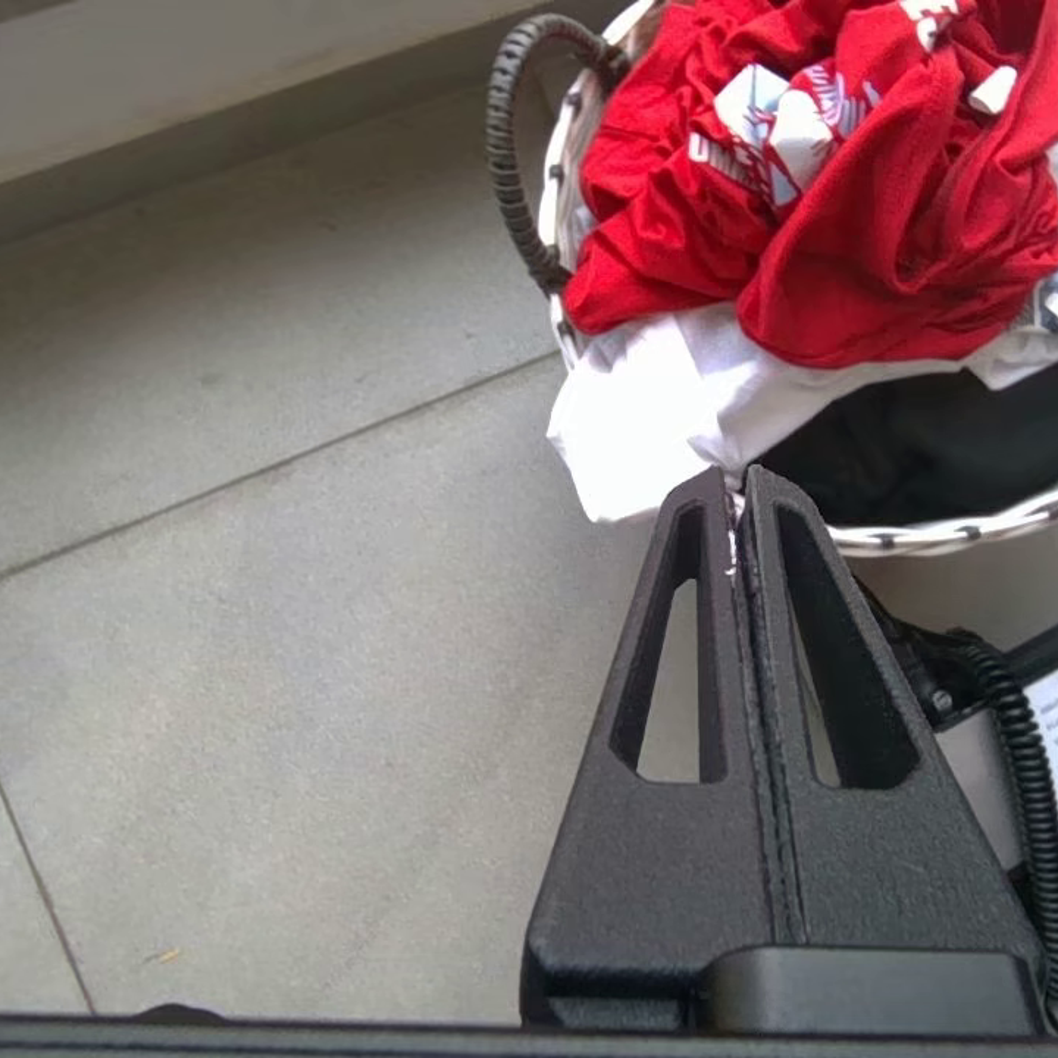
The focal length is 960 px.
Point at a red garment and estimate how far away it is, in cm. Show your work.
Pixel: (879, 269)
Opposite edges: (584, 183), (1052, 183)
Apparent size = 1052 - 584 = 468 px
Actual size ≈ 21.9 cm
Distance = focal length · actual size / apparent size = 960 · 21.9 / 468 = 44.9 cm
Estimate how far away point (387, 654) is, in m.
0.762
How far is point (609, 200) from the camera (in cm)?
45.8
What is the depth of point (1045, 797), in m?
0.534
